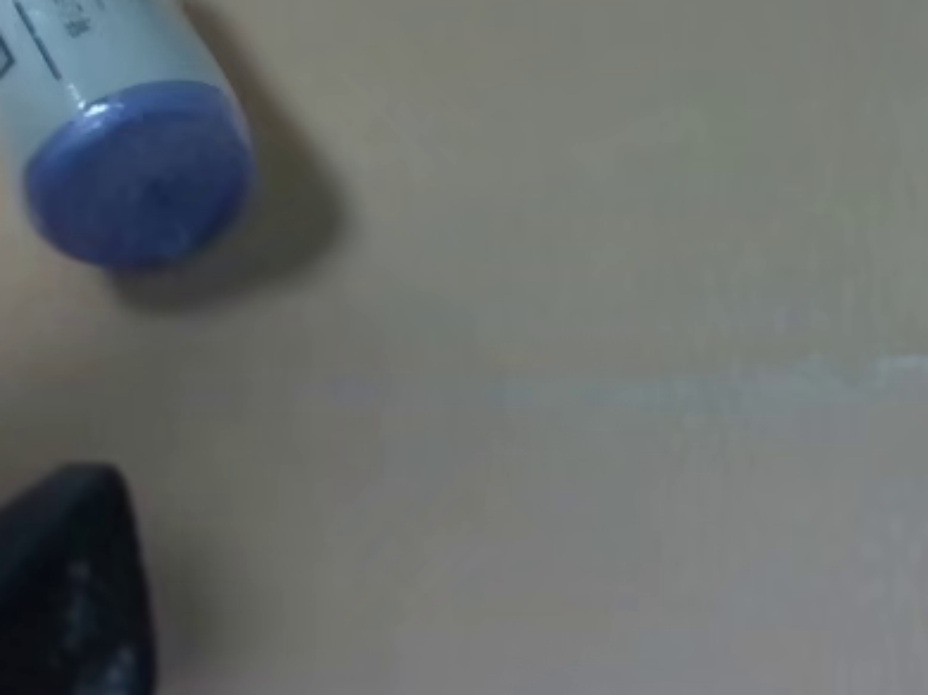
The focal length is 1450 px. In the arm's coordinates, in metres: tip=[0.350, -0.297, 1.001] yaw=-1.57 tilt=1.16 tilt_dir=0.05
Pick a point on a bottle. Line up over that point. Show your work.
Bottle: pixel (110, 110)
Going straight down, the gripper lands: below the picture
Gap right in the picture ≈ -0.156 m
Gap up in the picture ≈ 0.219 m
Picture right, in the arm's axes = (cos(yaw), sin(yaw)) = (cos(-1.57), sin(-1.57)) = (0.001, -1.000)
Picture up, in the arm's axes = (-sin(yaw), cos(yaw)) = (1.000, 0.001)
Move = gap right · picture right + gap up · picture up = -0.156 · (0.001, -1.000) + 0.219 · (1.000, 0.001) = (0.219, 0.156) m
New position = tip + move = (0.350, -0.297) + (0.219, 0.156) = (0.569, -0.141) m
Length of the move = √(0.219² + 0.156²) = 0.269 m
Lined up already (within 0.02 m)? 0.269 ≥ 0.02, so no
